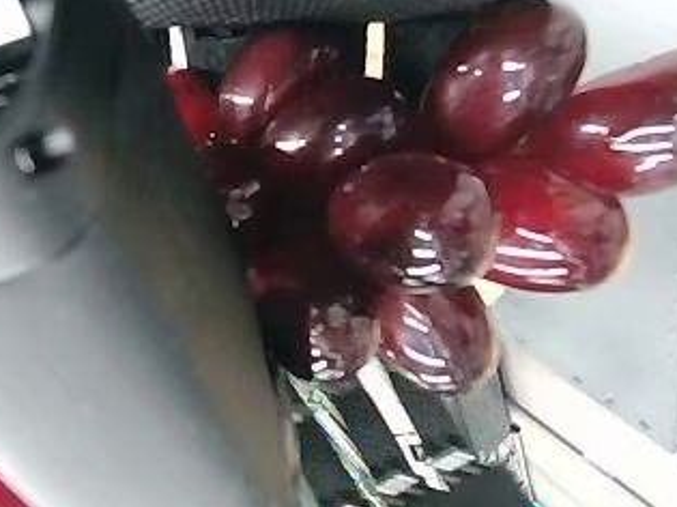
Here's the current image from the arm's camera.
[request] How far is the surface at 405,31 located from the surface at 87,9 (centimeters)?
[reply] 6.4
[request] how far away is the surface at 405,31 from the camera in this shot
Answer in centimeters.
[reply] 10.5
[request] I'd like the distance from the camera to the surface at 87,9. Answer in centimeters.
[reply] 5.2
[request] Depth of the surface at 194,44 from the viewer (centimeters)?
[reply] 10.8
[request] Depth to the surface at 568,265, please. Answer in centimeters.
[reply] 10.6
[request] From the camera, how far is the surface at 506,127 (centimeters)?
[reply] 10.1
